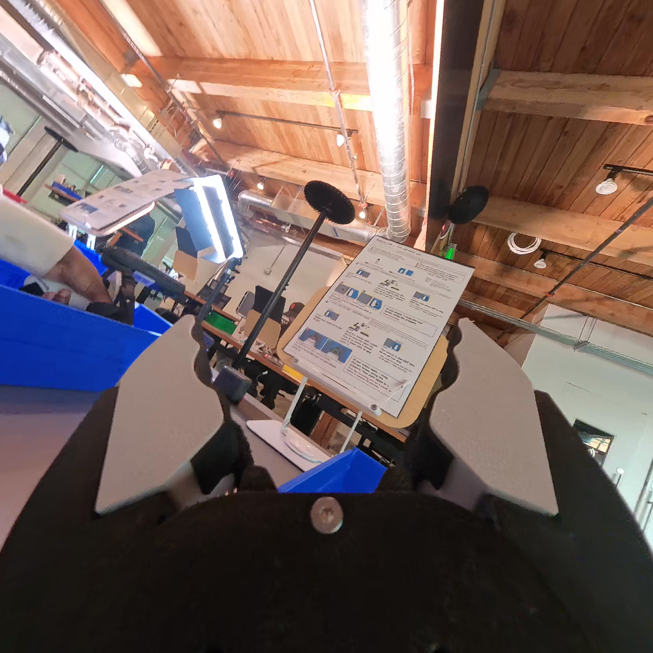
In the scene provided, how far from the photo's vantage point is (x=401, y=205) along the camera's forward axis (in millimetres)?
2814

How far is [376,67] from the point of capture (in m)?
1.69

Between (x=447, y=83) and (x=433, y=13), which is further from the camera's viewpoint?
(x=433, y=13)

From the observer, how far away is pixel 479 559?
0.148 ft

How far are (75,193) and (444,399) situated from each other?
211.95 inches

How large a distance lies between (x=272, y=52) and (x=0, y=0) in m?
3.96

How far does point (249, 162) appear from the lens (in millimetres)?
4434

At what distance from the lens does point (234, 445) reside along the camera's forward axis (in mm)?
78

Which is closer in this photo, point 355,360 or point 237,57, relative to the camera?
point 355,360

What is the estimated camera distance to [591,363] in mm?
3895

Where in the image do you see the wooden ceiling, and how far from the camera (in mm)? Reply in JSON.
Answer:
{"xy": [565, 141], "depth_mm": 2281}

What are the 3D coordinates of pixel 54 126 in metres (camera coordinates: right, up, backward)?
(-4.791, 3.528, -4.821)

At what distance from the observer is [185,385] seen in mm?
82

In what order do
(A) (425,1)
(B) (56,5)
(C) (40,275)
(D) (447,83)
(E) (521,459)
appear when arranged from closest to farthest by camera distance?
(E) (521,459), (C) (40,275), (D) (447,83), (A) (425,1), (B) (56,5)

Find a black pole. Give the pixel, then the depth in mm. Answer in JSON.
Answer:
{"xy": [278, 293], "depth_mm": 1854}

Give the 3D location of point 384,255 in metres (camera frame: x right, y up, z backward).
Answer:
(0.157, 0.193, -0.744)

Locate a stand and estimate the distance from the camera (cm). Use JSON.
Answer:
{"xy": [378, 325], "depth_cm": 62.4}

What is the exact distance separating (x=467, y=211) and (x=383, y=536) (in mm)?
3250

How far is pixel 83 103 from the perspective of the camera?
4591 millimetres

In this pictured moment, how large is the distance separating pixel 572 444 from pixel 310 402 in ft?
7.73
